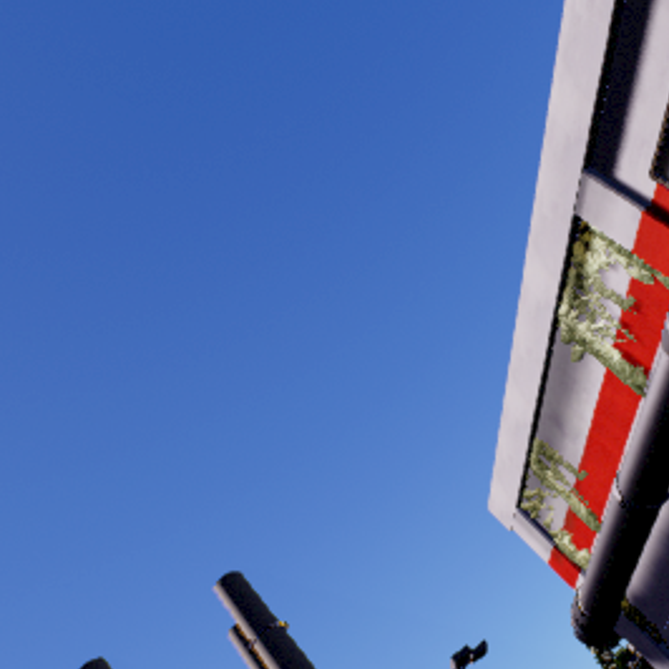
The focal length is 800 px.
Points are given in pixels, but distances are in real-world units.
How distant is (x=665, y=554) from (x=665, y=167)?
9.17 meters

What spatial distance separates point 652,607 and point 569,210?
406 inches

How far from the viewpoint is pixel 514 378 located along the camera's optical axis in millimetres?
18819

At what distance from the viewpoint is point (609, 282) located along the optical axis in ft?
48.8

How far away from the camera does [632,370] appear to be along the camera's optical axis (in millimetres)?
15207

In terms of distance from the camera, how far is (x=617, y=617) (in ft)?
61.0

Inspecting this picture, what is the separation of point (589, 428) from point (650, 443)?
11.7 feet

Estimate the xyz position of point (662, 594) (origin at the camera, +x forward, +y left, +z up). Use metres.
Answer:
(17.75, -7.85, -6.19)

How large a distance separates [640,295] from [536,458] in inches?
272

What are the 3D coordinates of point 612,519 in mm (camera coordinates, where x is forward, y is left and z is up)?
(16050, -5959, -3913)

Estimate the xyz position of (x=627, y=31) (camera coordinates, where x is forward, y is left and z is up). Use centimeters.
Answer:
(1208, -475, 484)

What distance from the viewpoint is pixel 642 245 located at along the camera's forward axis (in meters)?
13.4

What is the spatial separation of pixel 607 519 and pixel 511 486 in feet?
16.5

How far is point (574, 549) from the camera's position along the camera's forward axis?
20.1 m

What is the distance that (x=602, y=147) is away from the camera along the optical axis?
13582 mm

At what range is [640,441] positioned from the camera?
46.5 ft

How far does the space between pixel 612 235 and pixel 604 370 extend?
11.3 feet

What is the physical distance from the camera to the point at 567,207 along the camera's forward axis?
14.7 meters
